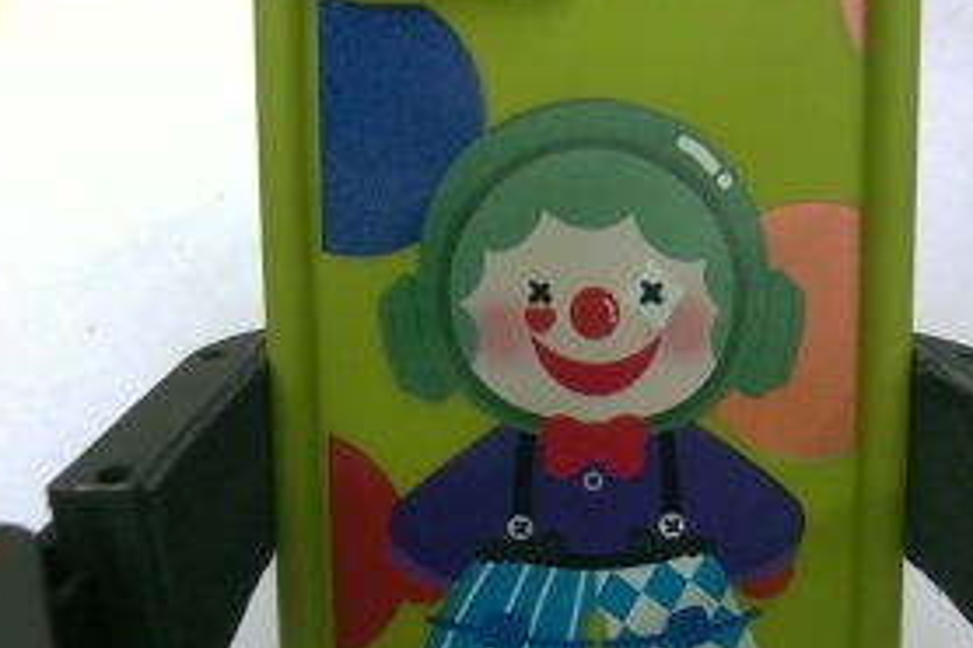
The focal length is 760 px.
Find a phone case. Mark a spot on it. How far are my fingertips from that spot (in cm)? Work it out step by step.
Where the fingertips would meet: pixel (582, 368), depth: about 11.4 cm
Phone case: pixel (586, 82), depth: about 7.7 cm
Forward = object depth - fingertip depth = 7.7 - 11.4 = -3.7 cm
Right of the fingertips: about -0.3 cm
Down from the fingertips: about -3.1 cm
Total distance = sqrt(forward^2 + right^2 + down^2) = sqrt((-3.7)^2 + (-0.3)^2 + (-3.1)^2) = 4.8 cm
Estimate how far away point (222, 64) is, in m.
0.273
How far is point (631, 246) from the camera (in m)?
0.078
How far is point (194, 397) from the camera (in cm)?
7.2
